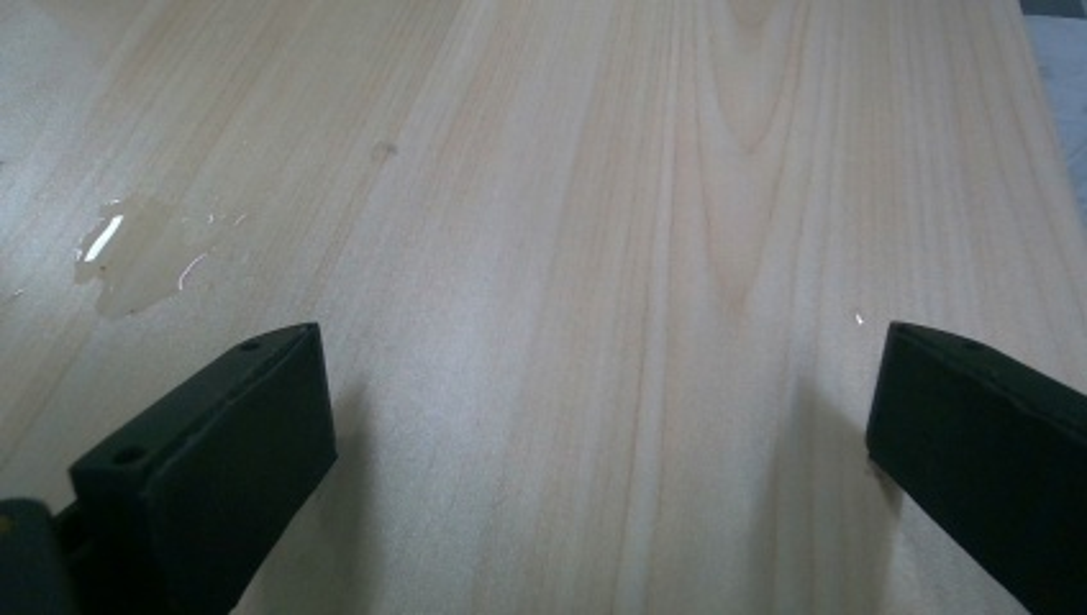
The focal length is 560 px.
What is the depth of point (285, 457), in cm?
7.1
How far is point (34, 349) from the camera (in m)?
0.104
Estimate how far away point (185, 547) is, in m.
0.054
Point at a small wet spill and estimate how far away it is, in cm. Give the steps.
Pixel: (144, 247)
Edges: (97, 307), (175, 208)
Size in pixels = sqrt((175 - 97)^2 + (307 - 208)^2) = 126 px
Physical size ≈ 2.5 cm
Depth = focal length * physical size / size in pixels = 560 * 2.5 / 126 = 11.1 cm
